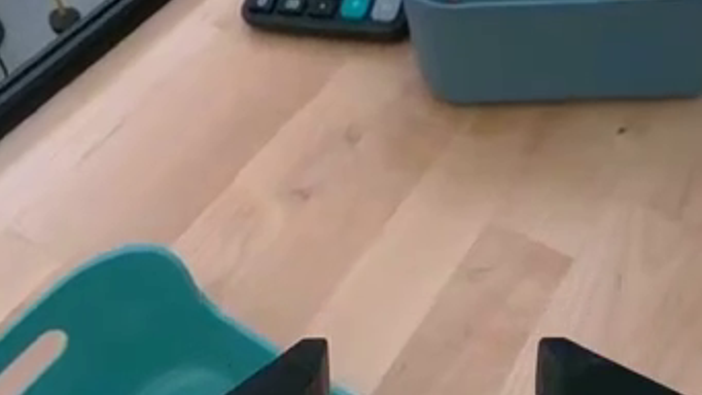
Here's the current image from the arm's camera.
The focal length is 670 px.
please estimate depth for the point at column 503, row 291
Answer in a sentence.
It's about 12.6 inches away.
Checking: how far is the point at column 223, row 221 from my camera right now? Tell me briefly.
About 14.6 inches.
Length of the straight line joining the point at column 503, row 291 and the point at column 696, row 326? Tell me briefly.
Best guess: 3.5 inches.
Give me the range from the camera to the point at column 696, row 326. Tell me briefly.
About 11.7 inches from the camera.
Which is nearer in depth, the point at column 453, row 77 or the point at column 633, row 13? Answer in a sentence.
The point at column 633, row 13 sits closer.
